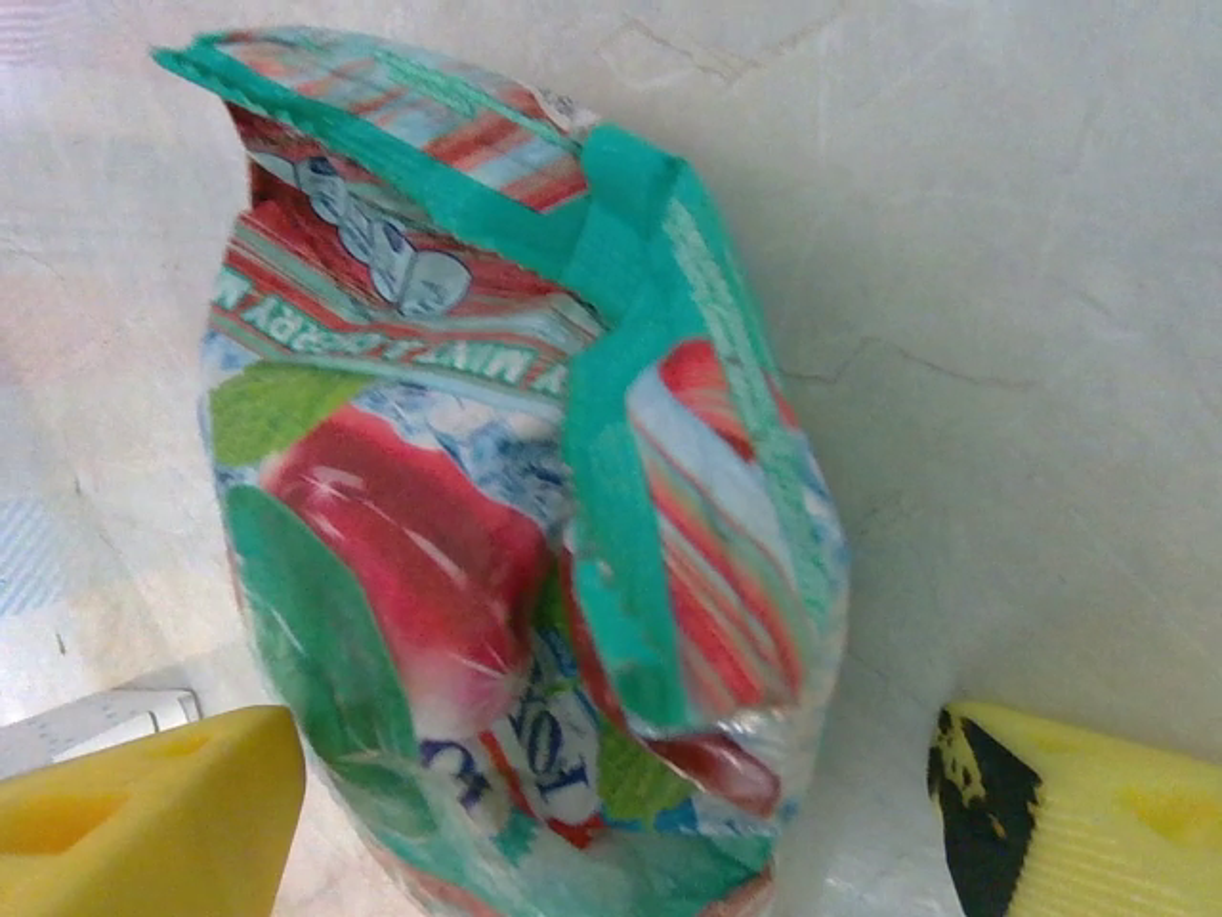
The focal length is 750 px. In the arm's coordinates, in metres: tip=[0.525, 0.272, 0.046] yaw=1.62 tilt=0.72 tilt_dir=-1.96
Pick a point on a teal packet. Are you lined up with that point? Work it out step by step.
Teal packet: at (516, 553)
Going straight down, the gripper lands at: (614, 744)
Gap right in the picture ≈ -0.003 m
Gap up in the picture ≈ 0.027 m
Picture right, in the arm's axes = (cos(yaw), sin(yaw)) = (cos(1.62), sin(1.62)) = (-0.049, 0.999)
Picture up, in the arm's axes = (-sin(yaw), cos(yaw)) = (-0.999, -0.049)
Move = gap right * picture right + gap up * picture up = -0.003 * (-0.049, 0.999) + 0.027 * (-0.999, -0.049) = (-0.027, -0.004) m
Goal = tip + move = (0.525, 0.272) + (-0.027, -0.004) = (0.498, 0.268) m
Distance to move = sqrt((-0.027)^2 + (-0.004)^2) = 0.027 m
Lined up (within 0.02 m)? 0.027 >= 0.02, so no
